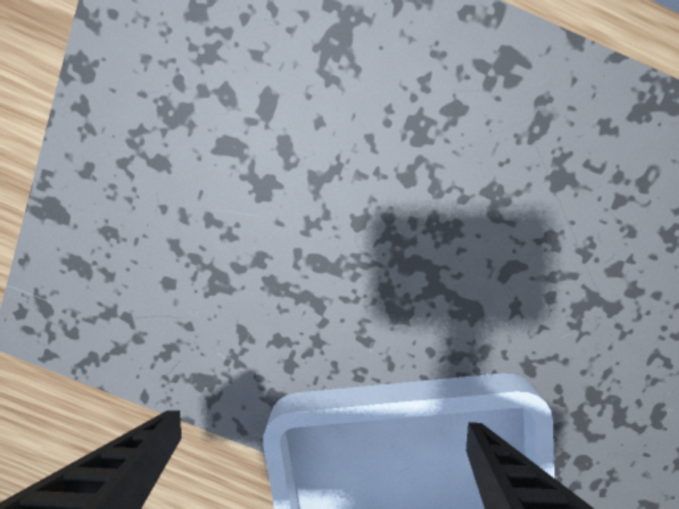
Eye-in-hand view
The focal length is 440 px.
Prompt: How much distance lies between point (x=163, y=304) and the tray seen at (x=398, y=448), point to point, in cm? Answer in JSON.
Response: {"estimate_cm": 13.4}

Prompt: Estimate the distance from the camera to point (x=21, y=328). [cm] Answer in JSON.
Response: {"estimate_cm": 21.2}

Prompt: What distance is there between point (x=15, y=379) and point (x=21, y=328), in cm? Answer in JSON.
Response: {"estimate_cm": 2.9}

